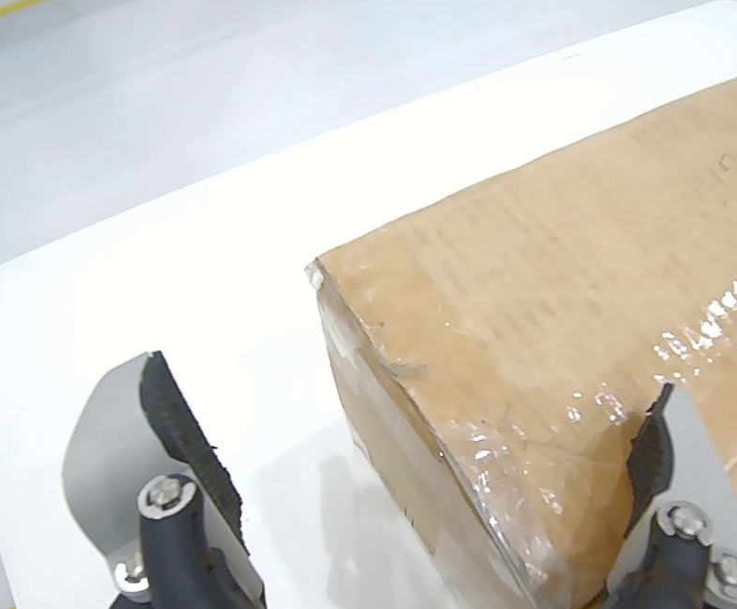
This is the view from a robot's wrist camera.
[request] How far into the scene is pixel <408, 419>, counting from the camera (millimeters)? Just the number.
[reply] 127
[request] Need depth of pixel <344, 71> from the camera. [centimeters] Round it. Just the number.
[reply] 173
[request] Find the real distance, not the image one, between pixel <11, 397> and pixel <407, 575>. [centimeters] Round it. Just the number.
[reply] 27
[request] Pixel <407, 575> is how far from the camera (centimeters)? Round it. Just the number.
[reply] 22
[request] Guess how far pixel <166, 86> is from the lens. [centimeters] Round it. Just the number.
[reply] 170
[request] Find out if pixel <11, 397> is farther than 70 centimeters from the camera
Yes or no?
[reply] No.
